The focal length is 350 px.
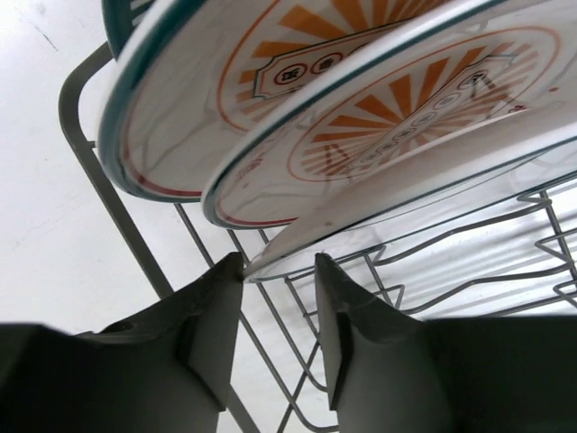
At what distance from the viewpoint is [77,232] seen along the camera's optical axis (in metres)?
0.331

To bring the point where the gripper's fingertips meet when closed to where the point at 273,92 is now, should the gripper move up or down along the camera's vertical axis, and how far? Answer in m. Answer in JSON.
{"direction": "up", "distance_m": 0.063}

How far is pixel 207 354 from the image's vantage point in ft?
0.282

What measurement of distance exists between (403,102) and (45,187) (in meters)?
0.336

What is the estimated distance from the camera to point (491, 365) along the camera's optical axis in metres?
0.031

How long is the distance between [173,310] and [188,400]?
0.070ft

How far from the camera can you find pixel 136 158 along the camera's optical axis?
10.0cm

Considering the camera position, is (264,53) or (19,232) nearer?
(264,53)

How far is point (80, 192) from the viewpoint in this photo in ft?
1.038

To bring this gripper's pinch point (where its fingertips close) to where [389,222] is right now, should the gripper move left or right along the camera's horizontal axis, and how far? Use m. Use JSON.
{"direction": "right", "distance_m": 0.073}

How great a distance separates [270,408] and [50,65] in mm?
357

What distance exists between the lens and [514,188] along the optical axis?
0.216 metres

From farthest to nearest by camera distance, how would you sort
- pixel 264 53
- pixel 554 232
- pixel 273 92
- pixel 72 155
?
pixel 72 155, pixel 554 232, pixel 273 92, pixel 264 53

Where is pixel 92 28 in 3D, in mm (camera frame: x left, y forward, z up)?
(152, 267, 148)

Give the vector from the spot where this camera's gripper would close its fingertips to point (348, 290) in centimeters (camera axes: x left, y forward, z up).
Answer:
(-2.2, -5.1, -0.3)

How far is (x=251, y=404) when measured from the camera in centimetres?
33.8

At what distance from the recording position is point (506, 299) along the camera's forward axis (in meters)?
0.247

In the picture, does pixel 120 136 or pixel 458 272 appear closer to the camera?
pixel 120 136

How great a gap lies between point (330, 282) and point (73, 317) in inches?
14.34

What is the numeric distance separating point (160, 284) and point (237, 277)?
69 millimetres

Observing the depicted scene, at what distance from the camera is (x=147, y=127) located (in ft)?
0.295

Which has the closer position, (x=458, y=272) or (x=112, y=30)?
(x=112, y=30)

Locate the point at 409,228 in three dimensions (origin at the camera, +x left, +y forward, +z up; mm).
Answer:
(-82, 244, -5)

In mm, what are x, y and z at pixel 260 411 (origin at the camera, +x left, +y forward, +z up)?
(30, 337, -183)

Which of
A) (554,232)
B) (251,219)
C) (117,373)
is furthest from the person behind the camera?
(554,232)

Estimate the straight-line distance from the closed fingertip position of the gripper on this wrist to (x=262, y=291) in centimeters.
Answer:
14.8

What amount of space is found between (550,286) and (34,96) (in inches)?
16.87
